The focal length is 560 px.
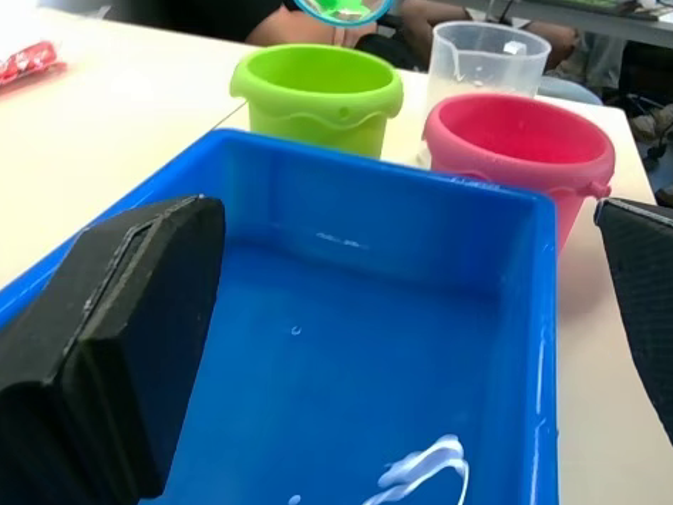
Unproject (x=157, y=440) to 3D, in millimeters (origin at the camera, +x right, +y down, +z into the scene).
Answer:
(-22, 23, 70)

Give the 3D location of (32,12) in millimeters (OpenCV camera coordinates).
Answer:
(-408, -323, 770)

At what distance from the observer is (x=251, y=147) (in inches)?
12.28

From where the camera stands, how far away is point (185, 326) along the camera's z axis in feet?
0.256

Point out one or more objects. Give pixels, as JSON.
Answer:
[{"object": "tub", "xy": [352, 371]}]

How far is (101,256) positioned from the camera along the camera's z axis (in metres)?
0.069

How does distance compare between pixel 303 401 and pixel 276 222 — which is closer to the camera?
pixel 303 401

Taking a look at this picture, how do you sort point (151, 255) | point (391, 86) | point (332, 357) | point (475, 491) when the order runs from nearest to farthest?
1. point (151, 255)
2. point (475, 491)
3. point (332, 357)
4. point (391, 86)

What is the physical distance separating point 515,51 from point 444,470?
0.273m

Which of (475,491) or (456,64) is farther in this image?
(456,64)

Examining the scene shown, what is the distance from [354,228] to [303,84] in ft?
0.523

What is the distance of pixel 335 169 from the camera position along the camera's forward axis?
0.304 m

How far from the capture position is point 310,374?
0.867 feet

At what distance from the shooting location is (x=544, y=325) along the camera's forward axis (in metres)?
0.205

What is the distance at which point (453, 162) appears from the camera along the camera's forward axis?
304 millimetres

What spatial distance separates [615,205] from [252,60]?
0.339 m

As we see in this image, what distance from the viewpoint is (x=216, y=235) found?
9.6cm

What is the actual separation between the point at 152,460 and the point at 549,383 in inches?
5.77
